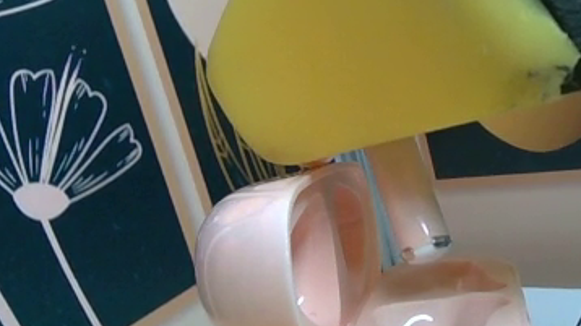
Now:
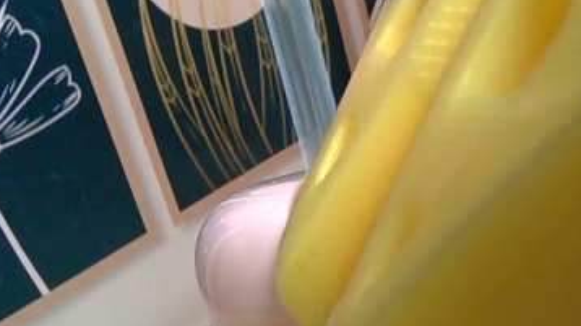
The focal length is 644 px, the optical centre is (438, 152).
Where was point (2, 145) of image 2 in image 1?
[70, 199]
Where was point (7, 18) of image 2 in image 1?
[78, 82]
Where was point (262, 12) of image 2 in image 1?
hidden
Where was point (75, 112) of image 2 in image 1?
[136, 167]
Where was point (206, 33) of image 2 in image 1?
hidden
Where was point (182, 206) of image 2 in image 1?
hidden
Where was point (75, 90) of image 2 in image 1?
[136, 146]
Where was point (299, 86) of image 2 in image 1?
hidden
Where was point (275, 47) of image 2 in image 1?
hidden
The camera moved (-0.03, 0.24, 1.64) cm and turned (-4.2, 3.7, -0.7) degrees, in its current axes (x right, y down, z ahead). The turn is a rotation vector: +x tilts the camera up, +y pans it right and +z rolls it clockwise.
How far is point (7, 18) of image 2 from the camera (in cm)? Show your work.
Match in image 1: (78, 82)
Lens distortion: too large to triangulate
Estimated depth ≈ 50.8 cm
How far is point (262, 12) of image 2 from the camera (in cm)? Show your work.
Match in image 1: hidden, so can't triangulate
Estimated depth ≈ 77.6 cm
